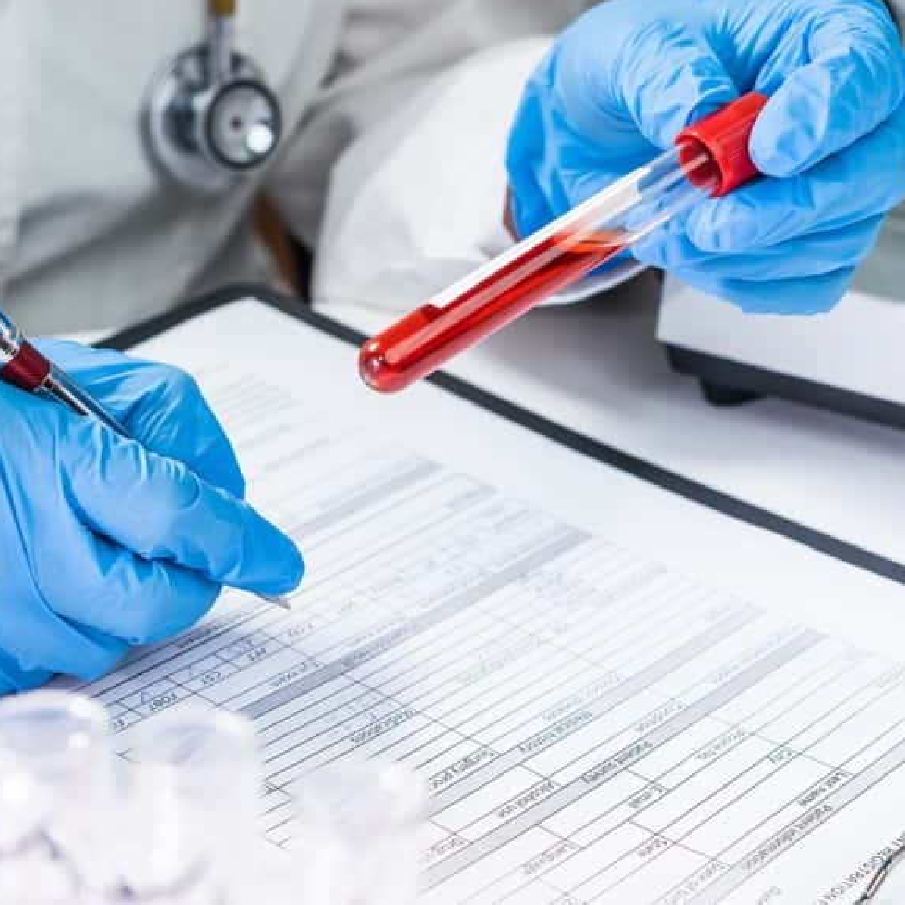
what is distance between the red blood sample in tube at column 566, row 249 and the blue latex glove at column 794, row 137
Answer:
6.7 centimetres
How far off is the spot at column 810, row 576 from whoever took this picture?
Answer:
68.3 centimetres
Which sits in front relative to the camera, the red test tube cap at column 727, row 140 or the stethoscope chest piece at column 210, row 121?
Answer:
the red test tube cap
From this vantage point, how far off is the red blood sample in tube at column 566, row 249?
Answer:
63.0 centimetres
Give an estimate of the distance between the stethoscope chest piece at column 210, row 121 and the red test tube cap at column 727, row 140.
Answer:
20.0 centimetres
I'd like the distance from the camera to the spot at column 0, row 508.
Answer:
61.4 centimetres
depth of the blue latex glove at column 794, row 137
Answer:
65.6 centimetres
